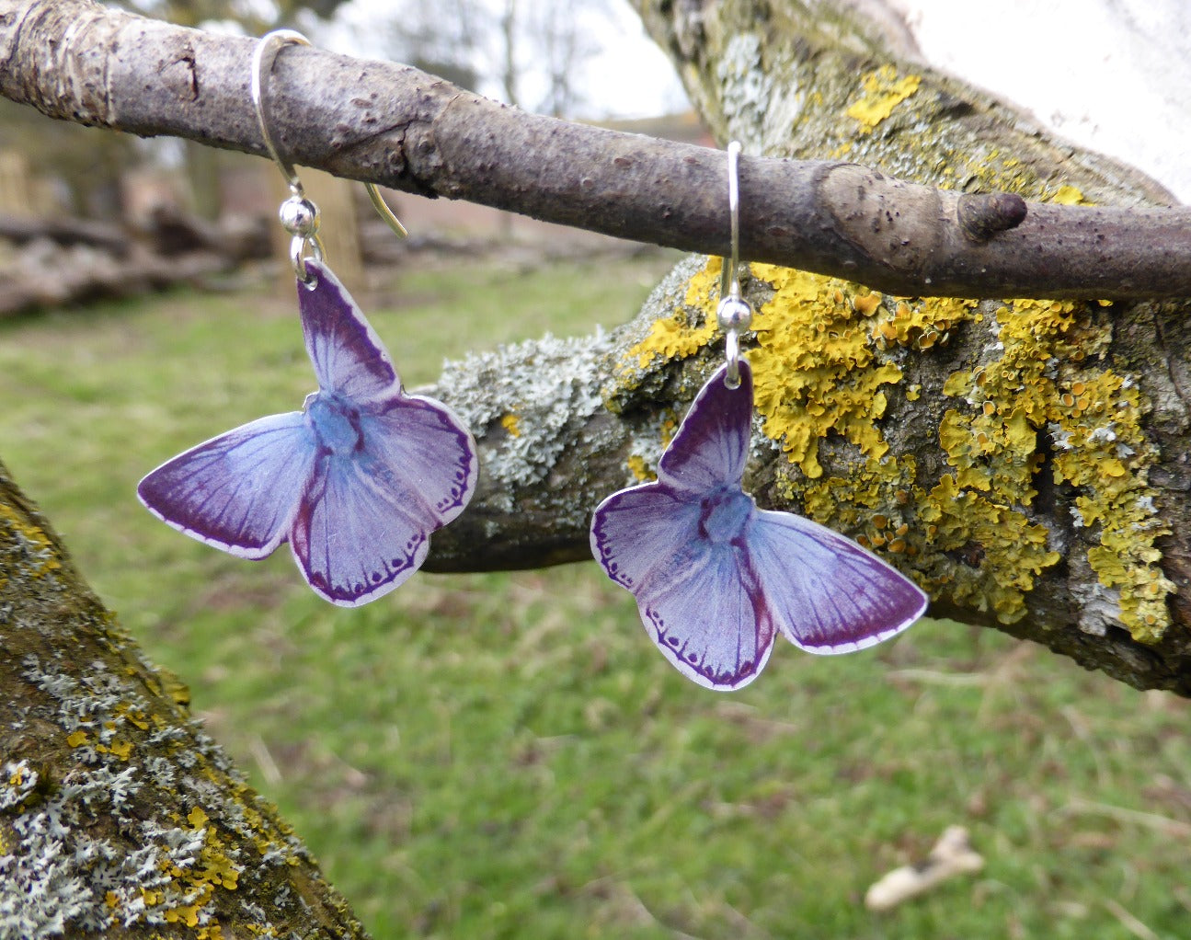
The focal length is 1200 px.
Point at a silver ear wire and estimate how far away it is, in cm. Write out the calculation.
Position in the image: (298, 201)
Endpoints: (259, 40), (322, 258)
Size in pixels = sqrt((322 - 259)^2 + (258 - 40)^2) = 227 px
Physical size ≈ 1.9 cm
Distance = focal length * physical size / size in pixels = 1200 * 1.9 / 227 = 10.0 cm
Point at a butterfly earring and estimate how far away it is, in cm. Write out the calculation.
Position in the image: (332, 444)
Endpoints: (294, 35), (337, 601)
Size in pixels = sqrt((337 - 294)^2 + (601 - 35)^2) = 568 px
Physical size ≈ 4.9 cm
Distance = focal length * physical size / size in pixels = 1200 * 4.9 / 568 = 10.4 cm
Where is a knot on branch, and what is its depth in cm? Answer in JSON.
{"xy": [990, 214], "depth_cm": 8.3}
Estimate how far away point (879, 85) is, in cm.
11.0
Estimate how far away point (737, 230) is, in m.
0.085
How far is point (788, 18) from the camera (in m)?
0.125
